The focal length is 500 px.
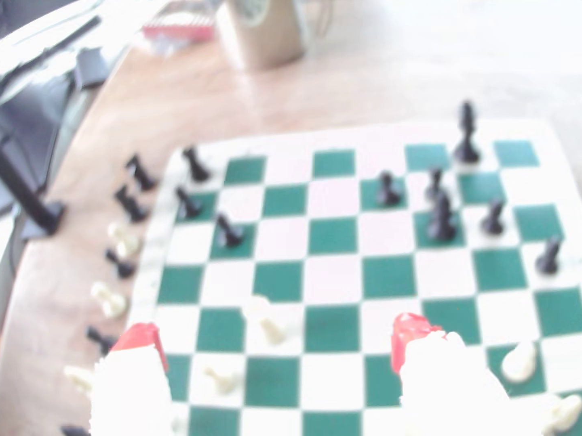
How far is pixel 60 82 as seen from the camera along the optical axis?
58.9 centimetres

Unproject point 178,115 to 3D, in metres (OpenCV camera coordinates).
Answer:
(-0.110, -0.099, 0.459)

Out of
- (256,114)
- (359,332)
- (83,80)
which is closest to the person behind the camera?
(359,332)

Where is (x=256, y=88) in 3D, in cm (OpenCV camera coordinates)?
(-3.5, -12.3, 45.9)

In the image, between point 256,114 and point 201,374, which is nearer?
point 201,374

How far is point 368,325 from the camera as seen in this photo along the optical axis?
297mm

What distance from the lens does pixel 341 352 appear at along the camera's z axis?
290mm

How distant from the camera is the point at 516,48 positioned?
441 millimetres

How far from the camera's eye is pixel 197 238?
363 mm

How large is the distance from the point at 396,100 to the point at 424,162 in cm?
7.8

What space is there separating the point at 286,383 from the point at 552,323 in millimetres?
168

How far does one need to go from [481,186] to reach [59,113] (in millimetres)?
484

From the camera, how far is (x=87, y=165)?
0.446 metres

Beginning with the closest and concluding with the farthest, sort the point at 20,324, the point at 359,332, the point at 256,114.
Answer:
1. the point at 359,332
2. the point at 20,324
3. the point at 256,114

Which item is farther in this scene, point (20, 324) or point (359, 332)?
point (20, 324)

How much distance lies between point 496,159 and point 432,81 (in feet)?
0.361

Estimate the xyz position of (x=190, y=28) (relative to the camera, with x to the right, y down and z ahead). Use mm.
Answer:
(-126, -228, 547)

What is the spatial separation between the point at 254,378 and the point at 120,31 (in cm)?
55.6

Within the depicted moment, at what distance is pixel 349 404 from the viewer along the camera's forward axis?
0.884ft

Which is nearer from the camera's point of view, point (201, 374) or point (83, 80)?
point (201, 374)

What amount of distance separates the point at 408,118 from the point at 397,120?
10 millimetres

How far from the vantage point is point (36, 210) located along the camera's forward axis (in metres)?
0.409

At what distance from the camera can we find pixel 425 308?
0.969 ft
